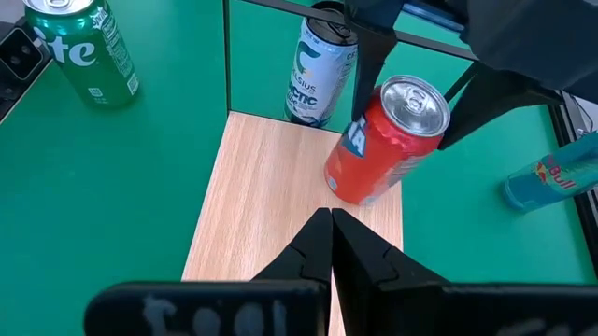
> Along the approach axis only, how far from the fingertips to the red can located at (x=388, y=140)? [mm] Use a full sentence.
Depth-wise, along the approach, the red can located at (x=388, y=140) lies in front of the fingers by 111 mm.
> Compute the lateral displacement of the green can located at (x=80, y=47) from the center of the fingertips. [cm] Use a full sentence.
For the fingers to line up with the green can located at (x=80, y=47), the hand should shift 20.8 cm to the left.
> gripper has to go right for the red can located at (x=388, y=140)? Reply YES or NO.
YES
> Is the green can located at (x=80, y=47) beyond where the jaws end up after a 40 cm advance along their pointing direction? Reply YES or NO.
NO
